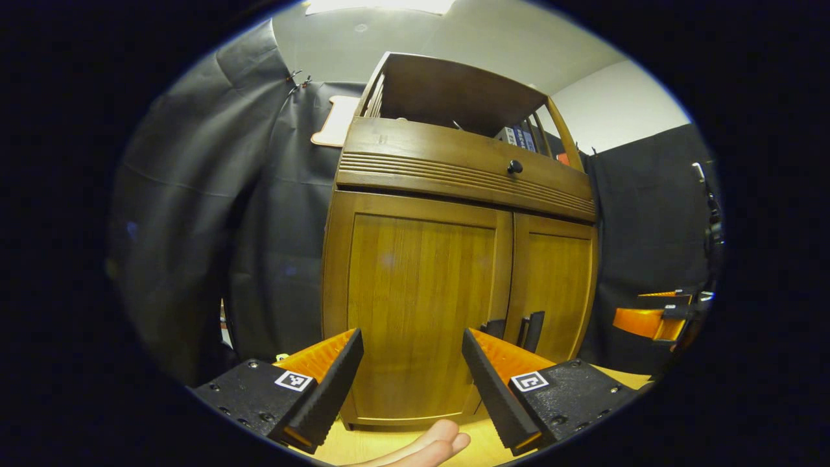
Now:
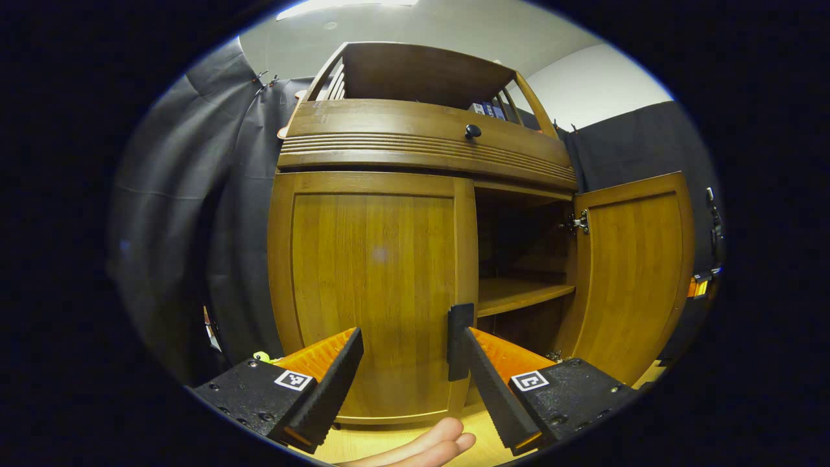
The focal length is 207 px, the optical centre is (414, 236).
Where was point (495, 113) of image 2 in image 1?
[525, 139]
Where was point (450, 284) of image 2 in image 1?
[486, 303]
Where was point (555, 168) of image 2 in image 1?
[580, 202]
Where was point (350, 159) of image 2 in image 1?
[408, 186]
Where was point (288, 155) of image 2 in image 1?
[347, 173]
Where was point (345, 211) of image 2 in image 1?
[403, 235]
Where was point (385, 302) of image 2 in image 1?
[430, 316]
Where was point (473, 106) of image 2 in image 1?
[505, 130]
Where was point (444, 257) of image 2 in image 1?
[483, 280]
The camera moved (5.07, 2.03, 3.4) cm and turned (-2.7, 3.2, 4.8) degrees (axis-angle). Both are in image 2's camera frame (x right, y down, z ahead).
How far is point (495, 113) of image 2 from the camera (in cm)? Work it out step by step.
In image 1: (525, 139)
Lens distortion: too large to triangulate
Depth ≈ 53.7 cm
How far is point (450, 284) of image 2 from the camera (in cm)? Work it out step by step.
In image 1: (486, 303)
Lens distortion: too large to triangulate
Depth ≈ 25.5 cm
